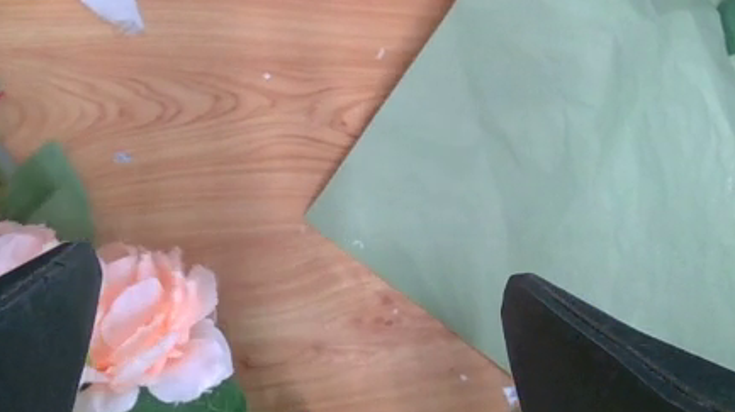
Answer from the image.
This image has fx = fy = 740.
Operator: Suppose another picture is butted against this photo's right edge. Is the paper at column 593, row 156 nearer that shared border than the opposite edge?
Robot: Yes.
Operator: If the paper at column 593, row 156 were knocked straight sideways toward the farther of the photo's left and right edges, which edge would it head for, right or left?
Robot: Left.
